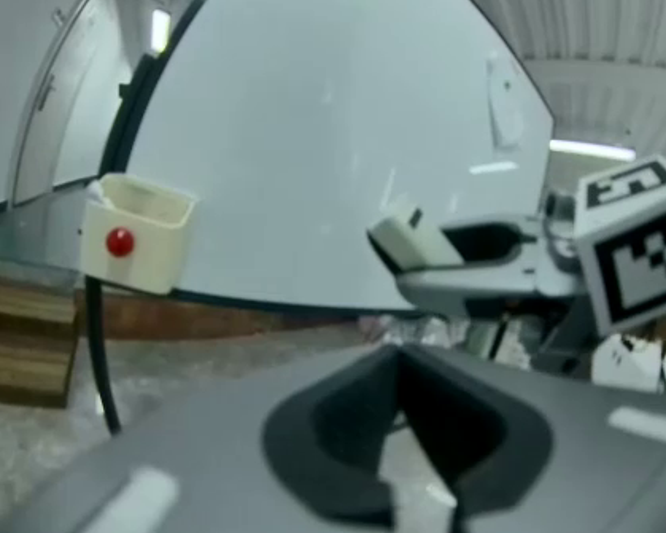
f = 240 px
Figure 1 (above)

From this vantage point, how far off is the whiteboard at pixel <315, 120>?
Maybe 361 mm.
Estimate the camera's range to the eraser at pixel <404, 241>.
The depth is 169 mm.
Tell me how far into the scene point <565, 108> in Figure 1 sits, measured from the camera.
Point <565, 108> in Figure 1 sits about 1454 mm away.
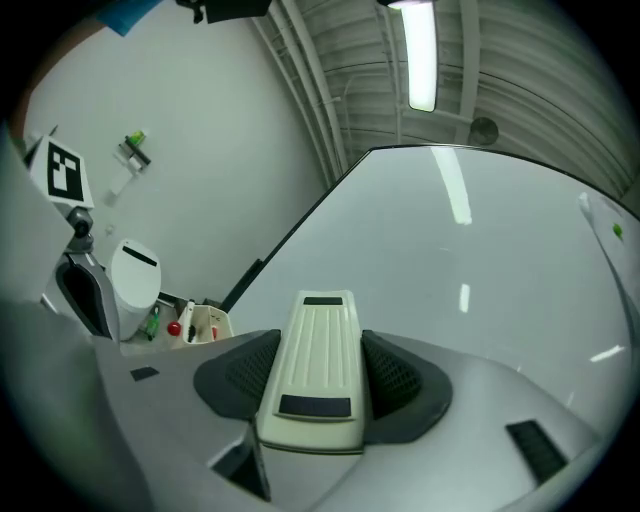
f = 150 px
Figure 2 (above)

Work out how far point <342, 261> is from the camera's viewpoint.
Maybe 272 mm.
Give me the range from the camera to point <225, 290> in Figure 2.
1849 mm.
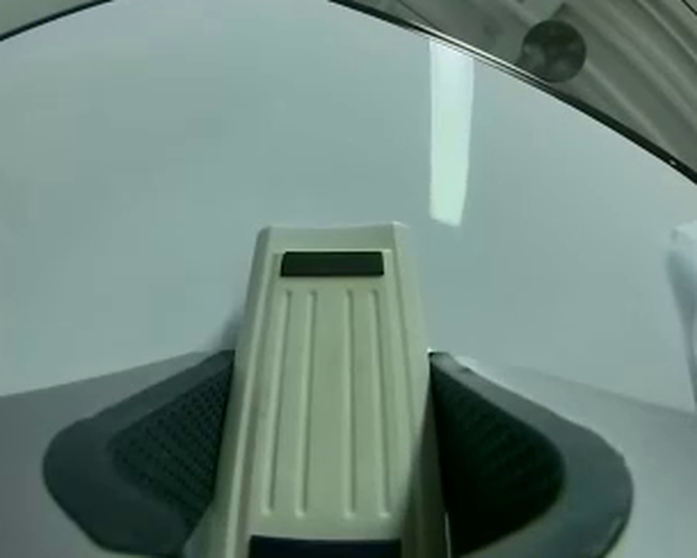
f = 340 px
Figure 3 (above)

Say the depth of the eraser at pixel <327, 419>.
The depth is 89 mm.
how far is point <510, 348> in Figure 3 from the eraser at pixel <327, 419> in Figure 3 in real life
Around 91 mm, point to point.
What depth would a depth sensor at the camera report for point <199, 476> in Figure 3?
I'd estimate 83 mm.
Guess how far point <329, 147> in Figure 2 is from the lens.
Around 1633 mm.
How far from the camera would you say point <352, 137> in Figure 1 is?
It's roughly 391 mm from the lens.
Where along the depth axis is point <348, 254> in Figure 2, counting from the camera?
About 275 mm from the camera.
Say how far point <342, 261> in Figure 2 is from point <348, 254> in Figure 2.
About 17 mm.
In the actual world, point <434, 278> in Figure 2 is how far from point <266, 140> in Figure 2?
I'd say 1880 mm.
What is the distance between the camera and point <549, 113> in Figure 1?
610 mm or so.
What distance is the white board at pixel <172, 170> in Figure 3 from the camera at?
I'd say 165 mm.
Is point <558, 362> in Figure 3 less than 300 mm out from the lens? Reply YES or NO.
YES
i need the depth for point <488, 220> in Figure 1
It's 178 mm away.
